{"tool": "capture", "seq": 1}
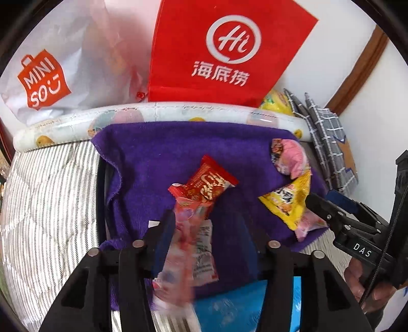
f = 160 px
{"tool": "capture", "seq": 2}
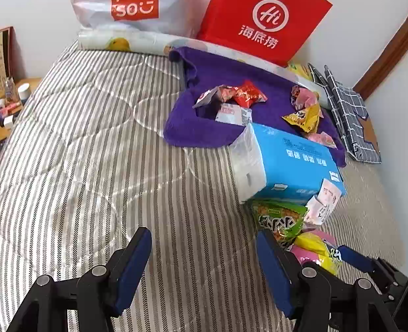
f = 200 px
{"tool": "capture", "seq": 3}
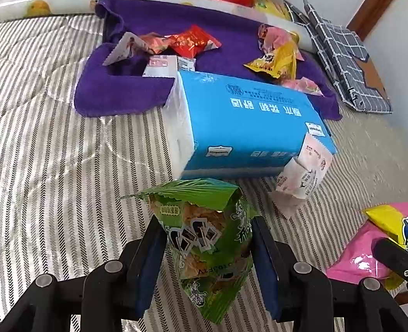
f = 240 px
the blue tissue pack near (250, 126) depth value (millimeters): 185
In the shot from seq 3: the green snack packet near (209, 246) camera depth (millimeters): 93
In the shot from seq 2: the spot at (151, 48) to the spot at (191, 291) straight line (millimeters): 391
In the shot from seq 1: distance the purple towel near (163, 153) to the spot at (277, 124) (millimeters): 222
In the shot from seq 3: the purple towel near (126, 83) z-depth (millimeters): 200
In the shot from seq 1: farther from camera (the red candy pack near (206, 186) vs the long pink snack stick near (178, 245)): red candy pack
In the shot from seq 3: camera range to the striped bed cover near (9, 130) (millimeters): 172
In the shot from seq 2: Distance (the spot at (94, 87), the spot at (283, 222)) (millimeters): 315
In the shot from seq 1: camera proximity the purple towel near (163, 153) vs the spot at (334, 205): spot at (334, 205)
